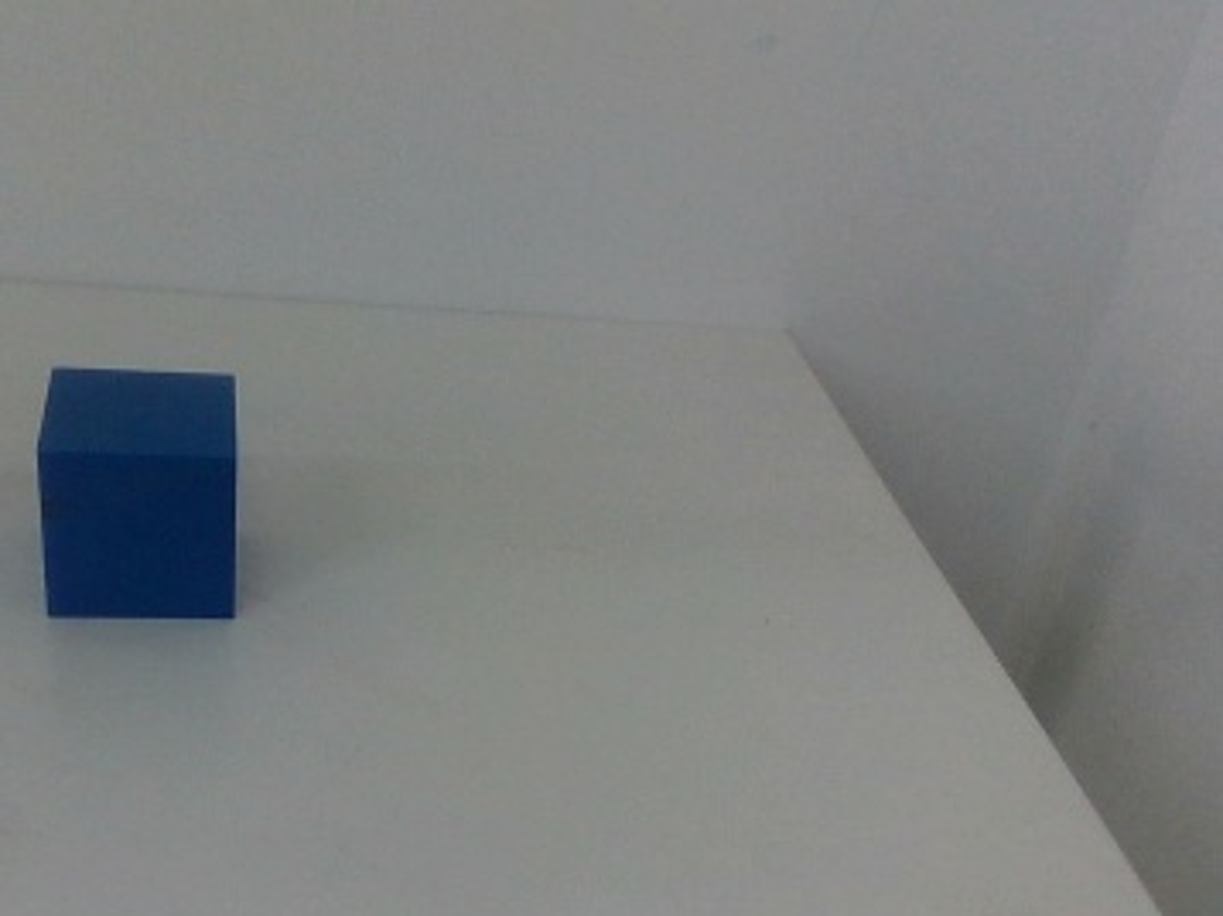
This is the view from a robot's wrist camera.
In the real world, how wide is the blue cube?
Answer:
5 cm
camera to the blue cube distance pls
Answer:
42 cm
